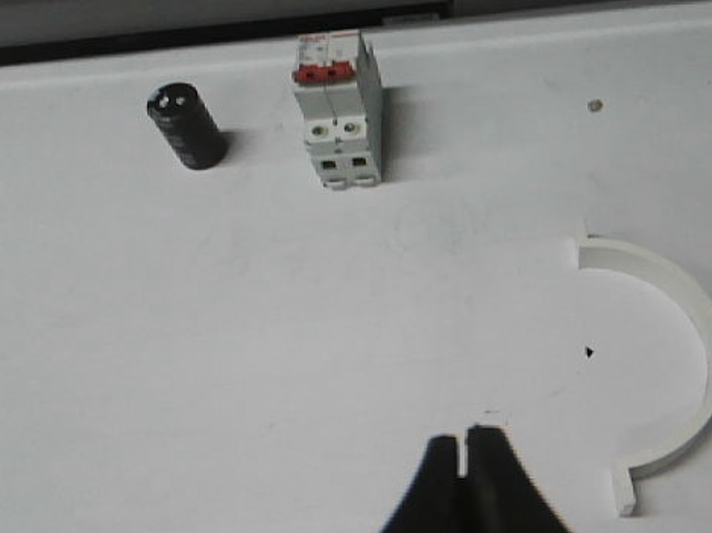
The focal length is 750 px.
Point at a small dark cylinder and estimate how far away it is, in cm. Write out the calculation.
Location: (176, 107)
Endpoints: (167, 139), (206, 113)
Apparent span = √((206 − 167)² + (139 − 113)²) = 47 px
Actual span ≈ 2.7 cm
Distance from the camera = focal length × actual span ÷ apparent span = 750 × 2.7 ÷ 47 = 43.1 cm
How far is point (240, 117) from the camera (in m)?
0.480
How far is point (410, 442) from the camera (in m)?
0.356
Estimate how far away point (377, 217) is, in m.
0.428
